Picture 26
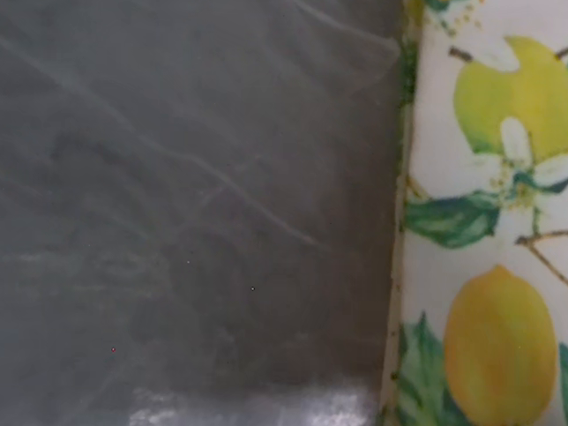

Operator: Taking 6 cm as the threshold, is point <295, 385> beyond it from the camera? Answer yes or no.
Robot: Yes
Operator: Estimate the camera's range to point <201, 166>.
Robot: About 11.2 cm
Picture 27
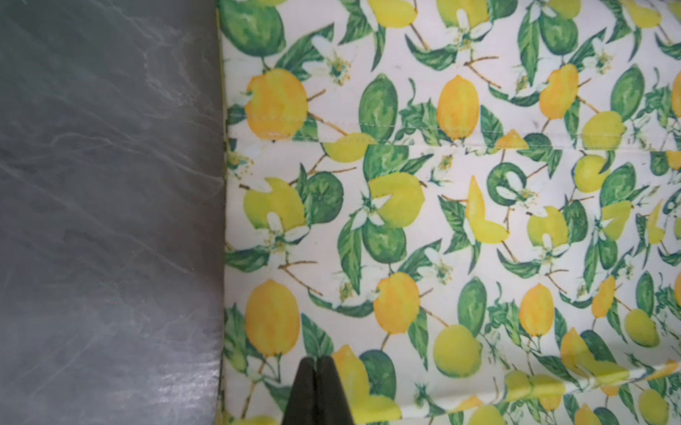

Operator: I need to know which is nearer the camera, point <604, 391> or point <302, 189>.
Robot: Point <302, 189>
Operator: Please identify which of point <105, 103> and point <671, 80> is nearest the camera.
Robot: Point <105, 103>
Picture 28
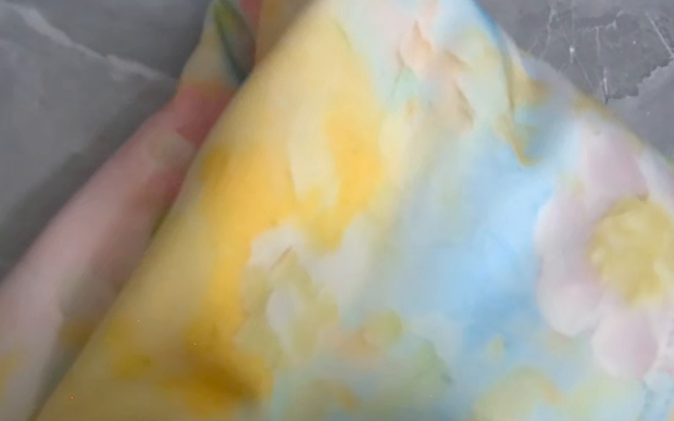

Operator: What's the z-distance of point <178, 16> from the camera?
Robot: About 12.2 cm
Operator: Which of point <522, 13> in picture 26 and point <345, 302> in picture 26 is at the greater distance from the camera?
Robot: Point <345, 302> in picture 26
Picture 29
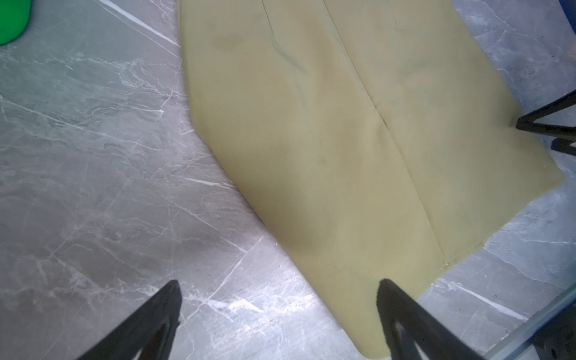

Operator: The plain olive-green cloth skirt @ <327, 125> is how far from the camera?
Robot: About 20.9 cm
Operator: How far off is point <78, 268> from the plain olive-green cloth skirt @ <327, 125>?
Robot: About 25.1 cm
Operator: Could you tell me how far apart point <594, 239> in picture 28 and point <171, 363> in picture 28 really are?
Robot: About 8.7 cm
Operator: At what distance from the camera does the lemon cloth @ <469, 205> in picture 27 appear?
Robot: About 15.3 cm
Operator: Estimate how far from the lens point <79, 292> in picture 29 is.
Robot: About 16.5 cm
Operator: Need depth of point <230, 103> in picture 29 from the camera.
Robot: About 20.7 cm
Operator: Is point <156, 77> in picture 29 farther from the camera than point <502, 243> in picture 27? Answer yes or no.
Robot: Yes
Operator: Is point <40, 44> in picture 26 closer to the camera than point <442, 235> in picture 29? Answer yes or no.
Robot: Yes
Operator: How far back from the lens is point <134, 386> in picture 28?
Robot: About 8.9 cm
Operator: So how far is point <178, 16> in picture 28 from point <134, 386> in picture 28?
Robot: About 7.5 cm
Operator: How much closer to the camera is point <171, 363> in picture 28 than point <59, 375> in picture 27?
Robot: 2.8 cm
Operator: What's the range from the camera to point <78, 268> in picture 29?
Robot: About 16.7 cm
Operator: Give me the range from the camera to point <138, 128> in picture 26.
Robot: About 11.1 cm
